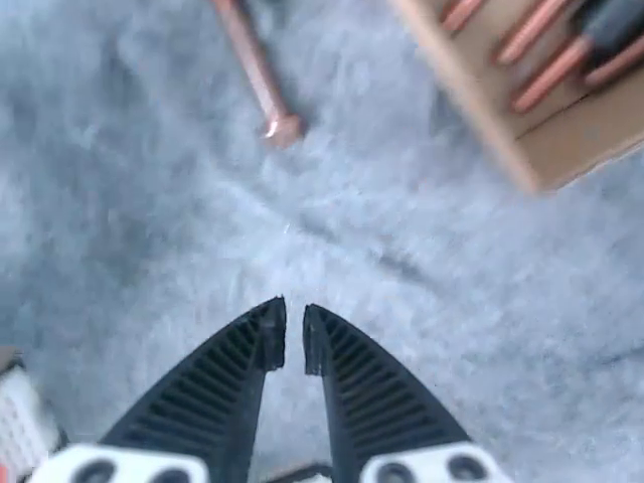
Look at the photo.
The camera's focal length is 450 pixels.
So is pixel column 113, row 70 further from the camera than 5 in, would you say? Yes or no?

yes

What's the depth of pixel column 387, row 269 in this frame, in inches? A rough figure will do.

8 in

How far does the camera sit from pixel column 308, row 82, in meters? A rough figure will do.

0.17 m

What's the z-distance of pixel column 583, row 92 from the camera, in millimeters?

170 mm

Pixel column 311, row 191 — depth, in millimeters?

187 mm

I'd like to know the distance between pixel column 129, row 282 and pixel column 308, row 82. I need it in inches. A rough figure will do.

5 in

